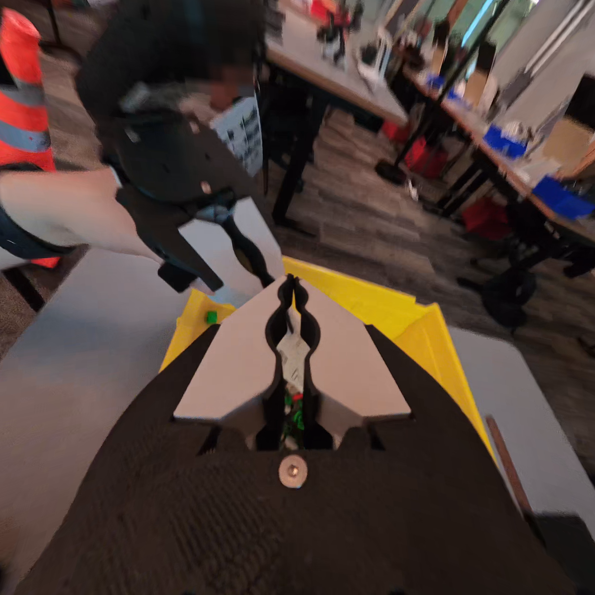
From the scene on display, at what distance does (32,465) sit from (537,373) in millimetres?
2425

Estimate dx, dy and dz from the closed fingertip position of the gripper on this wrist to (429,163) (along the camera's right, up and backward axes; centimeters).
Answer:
(159.7, 161.6, -287.3)

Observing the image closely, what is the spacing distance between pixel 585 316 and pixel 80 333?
3930 millimetres

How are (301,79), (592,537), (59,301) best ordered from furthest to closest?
1. (301,79)
2. (592,537)
3. (59,301)

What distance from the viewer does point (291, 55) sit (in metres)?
0.958

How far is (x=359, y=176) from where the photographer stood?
2.518m

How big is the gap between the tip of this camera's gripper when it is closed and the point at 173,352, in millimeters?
145

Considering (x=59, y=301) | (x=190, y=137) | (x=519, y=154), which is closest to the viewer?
(x=190, y=137)

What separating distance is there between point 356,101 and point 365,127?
11.16 inches

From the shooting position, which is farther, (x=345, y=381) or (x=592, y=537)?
(x=592, y=537)

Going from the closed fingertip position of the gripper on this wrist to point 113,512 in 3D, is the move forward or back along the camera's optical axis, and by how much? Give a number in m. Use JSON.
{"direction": "back", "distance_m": 0.106}

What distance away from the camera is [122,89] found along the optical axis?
114mm

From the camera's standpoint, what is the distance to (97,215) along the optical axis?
0.542 feet

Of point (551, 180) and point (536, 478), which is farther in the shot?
point (551, 180)

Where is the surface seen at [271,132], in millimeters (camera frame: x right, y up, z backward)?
(-157, 1003, -1517)

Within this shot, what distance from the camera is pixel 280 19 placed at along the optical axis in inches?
52.50

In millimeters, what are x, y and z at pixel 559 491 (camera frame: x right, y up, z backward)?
(367, -272, -350)

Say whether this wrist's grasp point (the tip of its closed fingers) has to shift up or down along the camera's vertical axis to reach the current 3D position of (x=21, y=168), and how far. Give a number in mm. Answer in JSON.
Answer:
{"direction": "up", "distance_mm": 75}

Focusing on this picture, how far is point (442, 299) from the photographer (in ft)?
5.924

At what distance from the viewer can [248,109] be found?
1.024 meters

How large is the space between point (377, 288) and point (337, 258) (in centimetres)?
135.9

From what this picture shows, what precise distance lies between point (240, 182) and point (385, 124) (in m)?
4.579

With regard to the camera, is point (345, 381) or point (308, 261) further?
point (308, 261)

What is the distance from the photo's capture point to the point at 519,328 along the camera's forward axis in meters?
1.976

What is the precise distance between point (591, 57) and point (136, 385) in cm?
745.7

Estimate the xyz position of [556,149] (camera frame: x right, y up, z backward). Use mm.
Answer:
(1691, 963, -1629)

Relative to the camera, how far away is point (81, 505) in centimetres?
4.9
